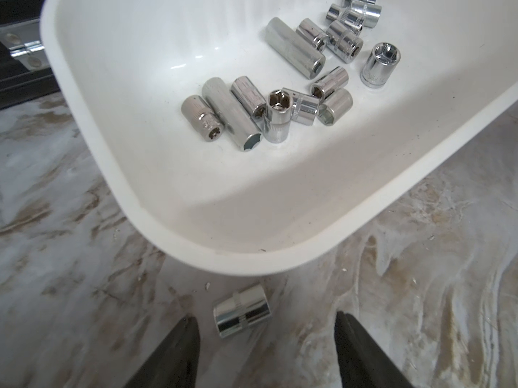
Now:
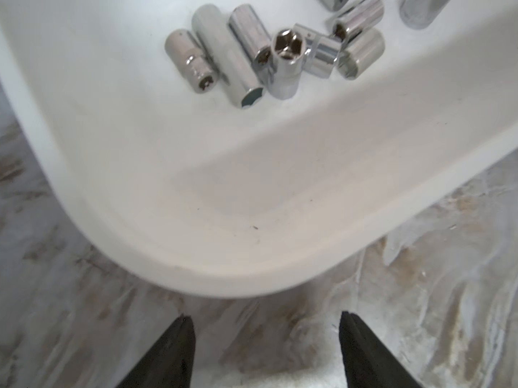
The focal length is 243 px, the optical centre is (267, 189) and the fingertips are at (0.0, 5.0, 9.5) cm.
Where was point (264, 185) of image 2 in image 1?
[267, 212]
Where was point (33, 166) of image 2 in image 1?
[61, 208]
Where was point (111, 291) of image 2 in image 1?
[126, 319]
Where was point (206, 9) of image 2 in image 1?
[213, 80]
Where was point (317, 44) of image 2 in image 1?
[301, 101]
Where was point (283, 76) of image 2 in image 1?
[276, 123]
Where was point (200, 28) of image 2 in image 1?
[208, 94]
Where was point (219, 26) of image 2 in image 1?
[224, 92]
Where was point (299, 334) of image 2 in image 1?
[309, 349]
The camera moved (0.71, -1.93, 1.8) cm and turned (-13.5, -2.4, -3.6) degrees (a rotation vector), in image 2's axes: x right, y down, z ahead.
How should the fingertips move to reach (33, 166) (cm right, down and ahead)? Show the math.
Same point in image 1: (61, 208)
Lens distortion: small
Without the rotation = (61, 208) rotated by (13.5, 2.4, 3.6) degrees = (76, 138)
Shift in x = 76 - 33 = 43 px
Pixels from centre = 76 - 267 = -191 px
Depth = (focal length * move right - pixels from centre * move ahead) / shift = (243 * 0.71 - (-191) * 1.8) / 43 = (172.53 - (-343.8)) / 43 = 516.33 / 43 = 12.0 cm
Right of the camera = (x - centre x) * depth / focal length = (33 - 267) * 12.0 / 243 = -11.6 cm
Down from the camera = (y - centre y) * depth / focal length = (166 - 189) * 12.0 / 243 = -1.1 cm
From the fingertips = (right, down, depth) - fingertips = (-11.6, -1.1, 12.0) - (0.0, 5.0, 9.5) = (-11.6, -6.1, 2.5) cm
If I closed now, would that point be between the fingertips? no
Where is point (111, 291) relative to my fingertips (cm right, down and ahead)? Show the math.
Same point in image 1: (126, 319)
Lens distortion: small
Without the rotation = (126, 319) rotated by (13.5, 2.4, 3.6) degrees = (145, 243)
Shift in y = 243 - 291 = -48 px
Pixels from centre = 243 - 189 = 54 px
Depth = (focal length * move down - pixels from centre * move ahead) / shift = (243 * (-1.93) - 54 * 1.8) / (-48) = (-468.99 - 97.2) / (-48) = -566.19 / (-48) = 11.8 cm
Right of the camera: about -7.6 cm
Down from the camera: about 4.6 cm
From the fingertips = (right, down, depth) - fingertips = (-7.6, 4.6, 11.8) - (0.0, 5.0, 9.5) = (-7.6, -0.4, 2.3) cm
If I closed now, would that point be between the fingertips? no
